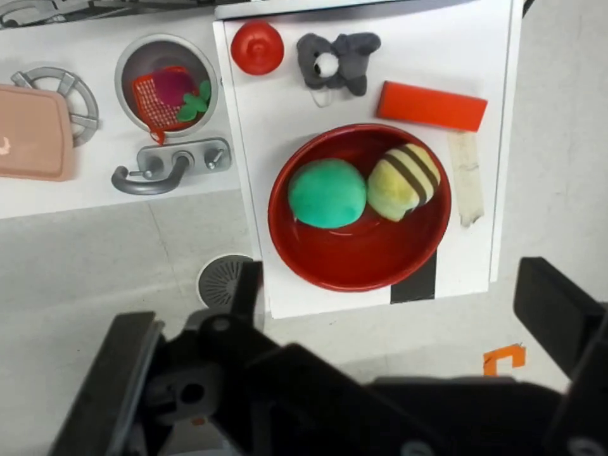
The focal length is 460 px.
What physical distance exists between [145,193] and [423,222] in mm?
415

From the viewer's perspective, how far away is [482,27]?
39.0cm

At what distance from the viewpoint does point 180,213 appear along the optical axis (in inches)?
52.44

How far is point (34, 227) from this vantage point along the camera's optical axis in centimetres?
133.4

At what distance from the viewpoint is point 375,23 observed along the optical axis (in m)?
0.386

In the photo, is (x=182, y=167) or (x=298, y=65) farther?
(x=182, y=167)

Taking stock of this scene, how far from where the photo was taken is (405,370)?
166.1 cm

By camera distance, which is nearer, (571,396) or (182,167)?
(571,396)

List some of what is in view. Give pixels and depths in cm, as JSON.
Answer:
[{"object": "grey plush", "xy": [337, 63], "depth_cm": 35.8}, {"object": "sink", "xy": [155, 54], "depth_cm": 74.7}, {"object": "red bowl", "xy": [347, 268], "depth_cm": 43.9}, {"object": "metal faucet", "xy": [151, 185], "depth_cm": 66.8}, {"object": "round green plush", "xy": [327, 194], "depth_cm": 38.4}, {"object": "red pepper", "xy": [258, 48], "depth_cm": 34.1}]

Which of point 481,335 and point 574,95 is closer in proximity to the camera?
point 574,95

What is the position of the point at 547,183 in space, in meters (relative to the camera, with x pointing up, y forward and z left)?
(0.134, 1.382, -0.727)

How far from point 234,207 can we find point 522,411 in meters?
1.267

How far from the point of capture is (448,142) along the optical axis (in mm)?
432

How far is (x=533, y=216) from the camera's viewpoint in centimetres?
142.7

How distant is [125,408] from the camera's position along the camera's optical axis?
0.284 feet

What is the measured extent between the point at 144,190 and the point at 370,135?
397 millimetres

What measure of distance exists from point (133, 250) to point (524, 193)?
3.860 feet

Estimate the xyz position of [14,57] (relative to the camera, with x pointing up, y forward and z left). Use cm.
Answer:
(26.2, 72.0, 44.6)
